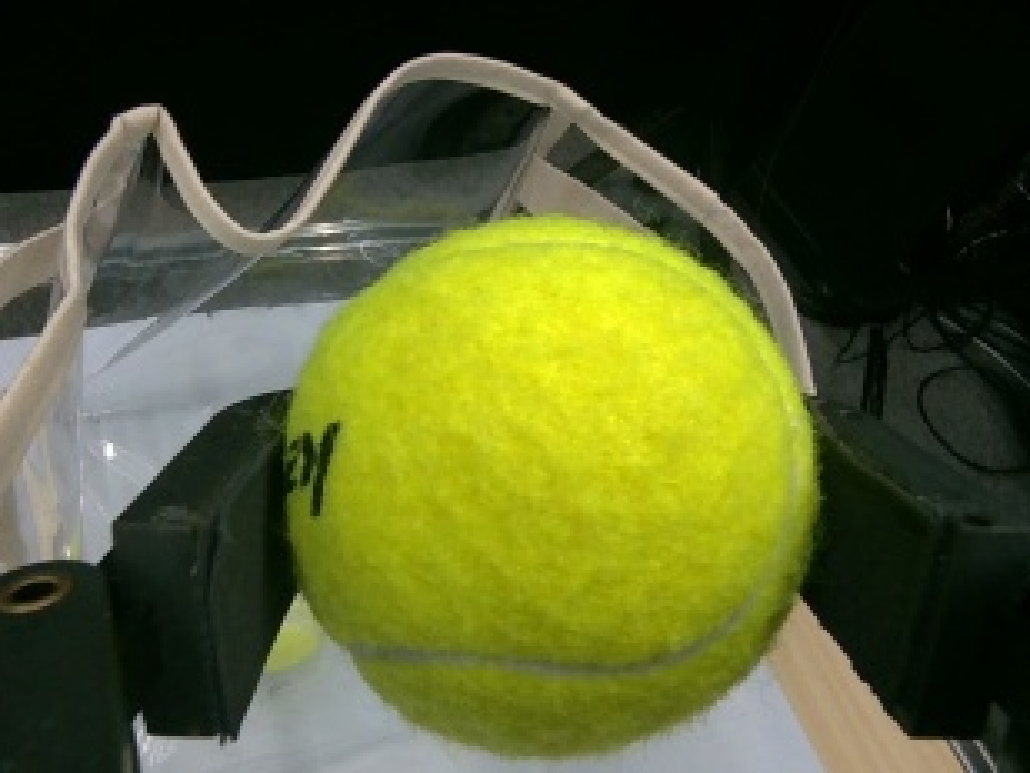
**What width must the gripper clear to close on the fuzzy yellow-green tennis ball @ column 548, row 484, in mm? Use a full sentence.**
Measured across, the fuzzy yellow-green tennis ball @ column 548, row 484 comes to 60 millimeters.

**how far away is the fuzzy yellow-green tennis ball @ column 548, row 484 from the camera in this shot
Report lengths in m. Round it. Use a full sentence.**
From the lens, the fuzzy yellow-green tennis ball @ column 548, row 484 is about 0.07 meters away.

